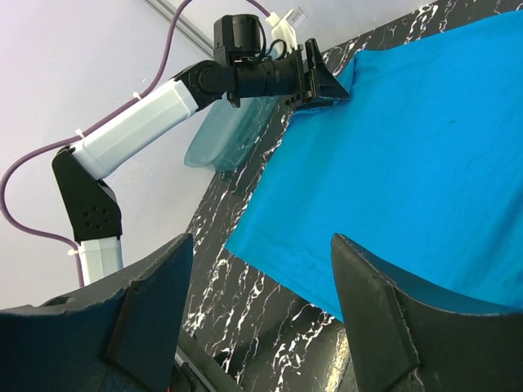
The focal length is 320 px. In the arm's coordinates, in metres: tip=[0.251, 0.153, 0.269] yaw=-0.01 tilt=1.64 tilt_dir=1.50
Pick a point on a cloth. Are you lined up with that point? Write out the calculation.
Cloth: pixel (407, 169)
Where the gripper would land if lowered vertically: (468, 367)
Offset right in the image ≈ 0.029 m, after correcting for the viewing angle (in raw pixels, the point is left of the landing spot)
Offset up in the image ≈ 0.235 m
Image right, in the arm's axes = (cos(yaw), sin(yaw)) = (cos(-0.01), sin(-0.01)) = (1.000, -0.010)
Image up, in the arm's axes = (-sin(yaw), cos(yaw)) = (0.010, 1.000)
Move = offset right * image right + offset up * image up = 0.029 * (1.000, -0.010) + 0.235 * (0.010, 1.000) = (0.031, 0.235) m
New position = tip + move = (0.251, 0.153) + (0.031, 0.235) = (0.282, 0.388) m
Length of the move = sqrt(0.031^2 + 0.235^2) = 0.237 m
Lined up (within 0.02 m)? 0.237 >= 0.02, so no
